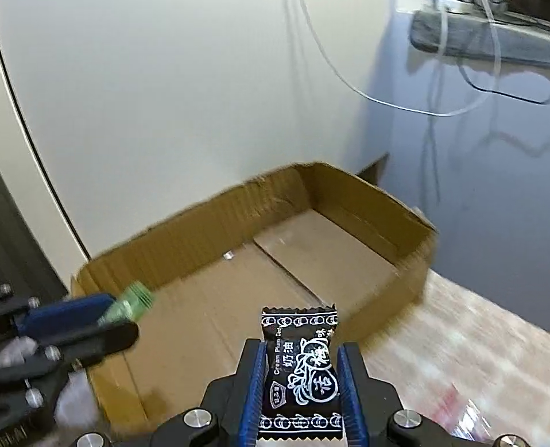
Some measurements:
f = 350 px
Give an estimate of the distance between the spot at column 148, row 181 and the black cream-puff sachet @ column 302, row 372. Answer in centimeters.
My estimate is 34.1 centimeters.
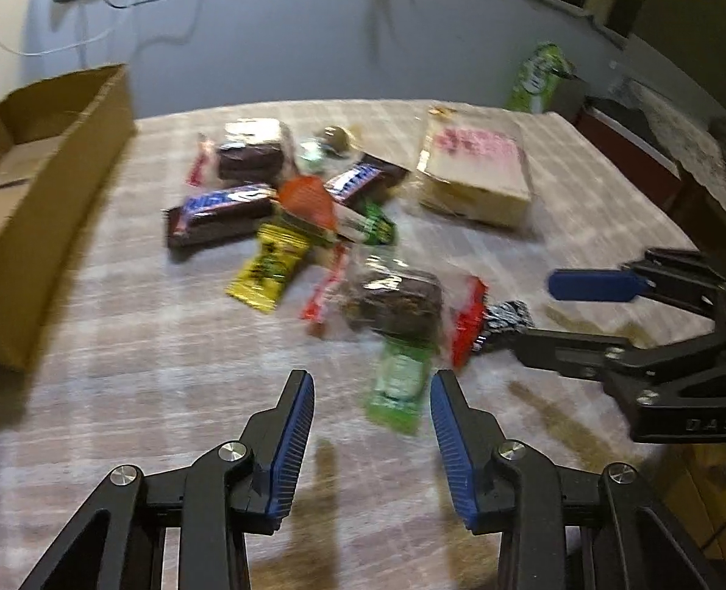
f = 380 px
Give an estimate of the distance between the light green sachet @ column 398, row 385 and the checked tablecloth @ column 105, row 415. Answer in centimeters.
My estimate is 13.6 centimeters.
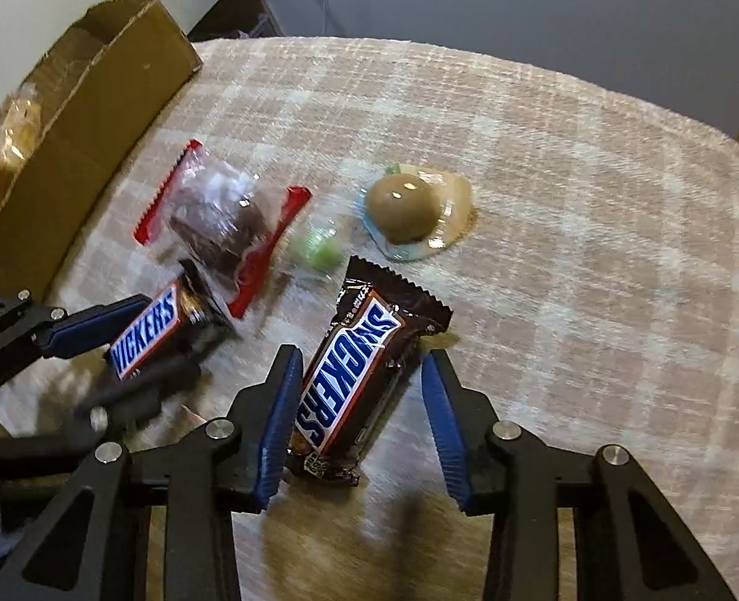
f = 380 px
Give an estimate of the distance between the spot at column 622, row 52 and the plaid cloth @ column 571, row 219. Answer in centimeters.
My estimate is 55.8 centimeters.
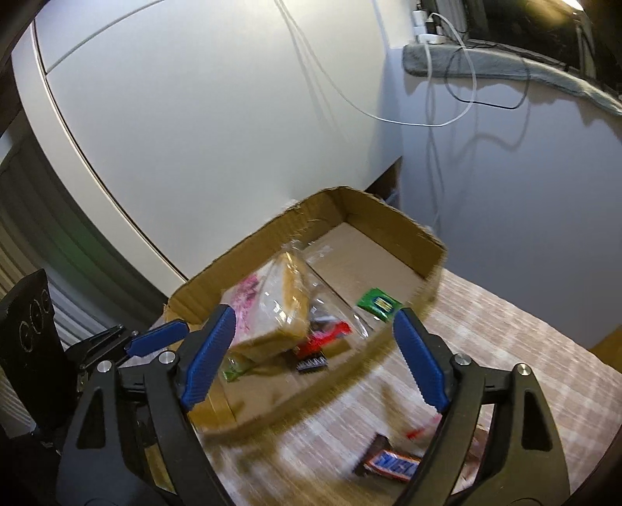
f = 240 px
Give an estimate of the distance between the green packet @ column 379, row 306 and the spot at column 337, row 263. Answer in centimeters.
My estimate is 7.9 centimeters.
